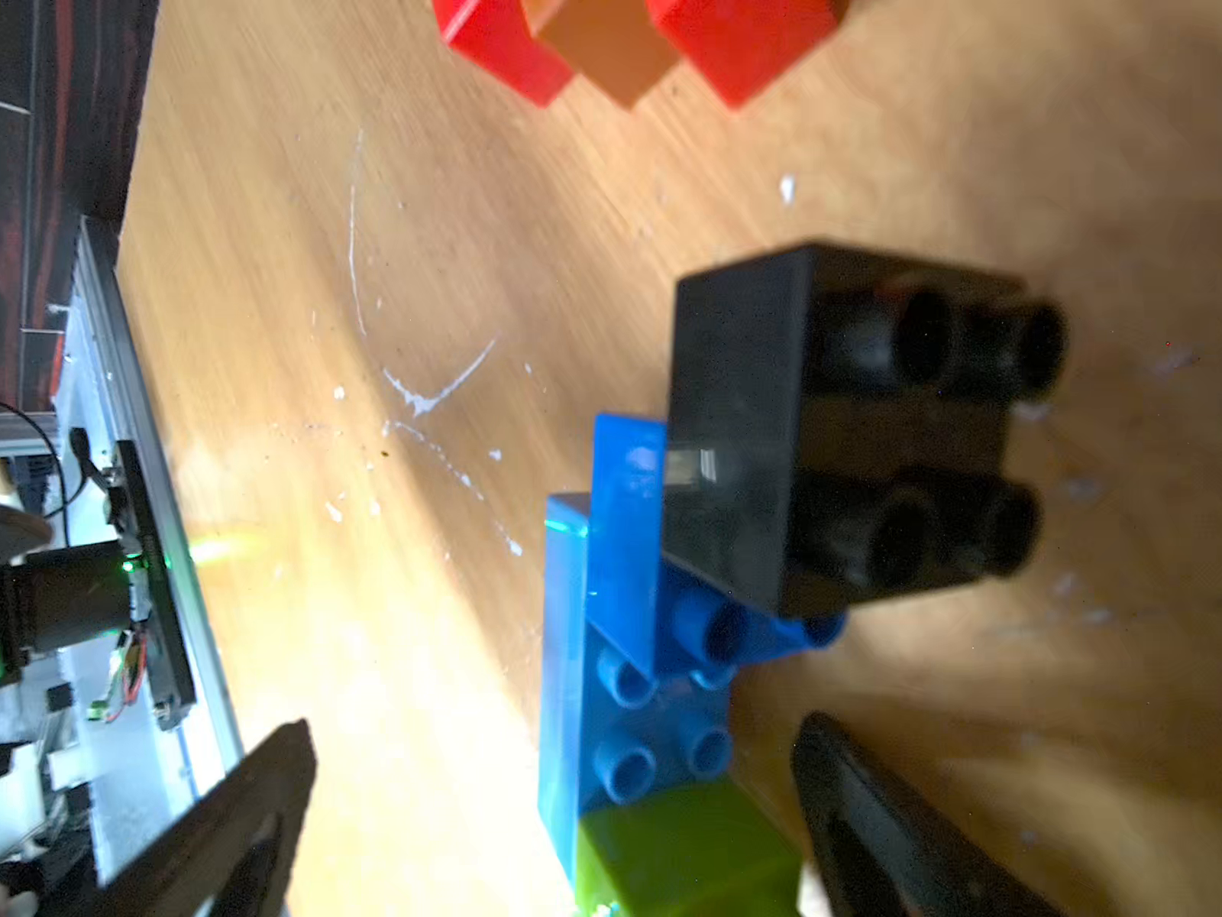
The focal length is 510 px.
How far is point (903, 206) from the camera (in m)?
0.08
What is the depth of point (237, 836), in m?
0.07
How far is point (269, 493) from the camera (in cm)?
24.1
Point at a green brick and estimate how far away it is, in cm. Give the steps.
Pixel: (728, 848)
Edge pixels: (577, 848), (794, 848)
Apparent span = 794 - 577 = 217 px
Actual span: about 3.6 cm
Depth = focal length * actual span / apparent span = 510 * 3.6 / 217 = 8.5 cm
